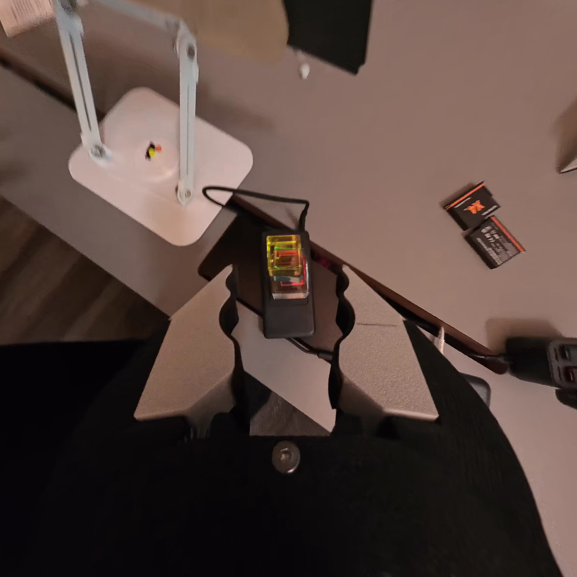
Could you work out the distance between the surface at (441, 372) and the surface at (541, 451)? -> about 330 millimetres
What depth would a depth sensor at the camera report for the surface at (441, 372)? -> about 72 millimetres
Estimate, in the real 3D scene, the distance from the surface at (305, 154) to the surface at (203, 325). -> about 322 millimetres
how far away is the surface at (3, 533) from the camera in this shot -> about 148 millimetres
